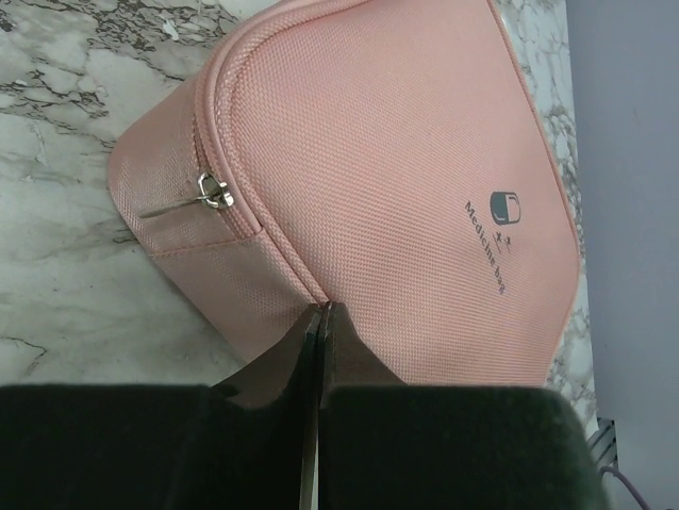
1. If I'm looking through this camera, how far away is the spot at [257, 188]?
Somewhere near 12.8 cm.
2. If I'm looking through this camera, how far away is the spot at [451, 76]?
Somewhere near 20.0 cm.
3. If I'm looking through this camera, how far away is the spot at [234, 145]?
Somewhere near 12.4 cm.
